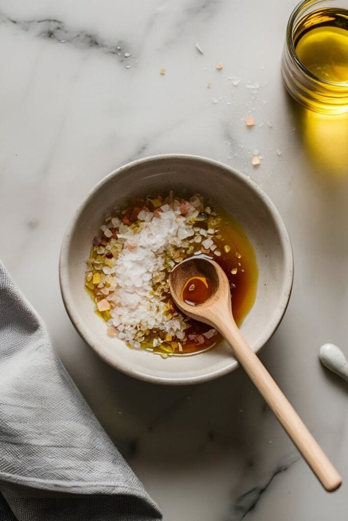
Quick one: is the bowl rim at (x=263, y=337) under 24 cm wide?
yes

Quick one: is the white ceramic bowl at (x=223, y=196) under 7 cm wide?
no

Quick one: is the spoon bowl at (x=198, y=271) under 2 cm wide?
no

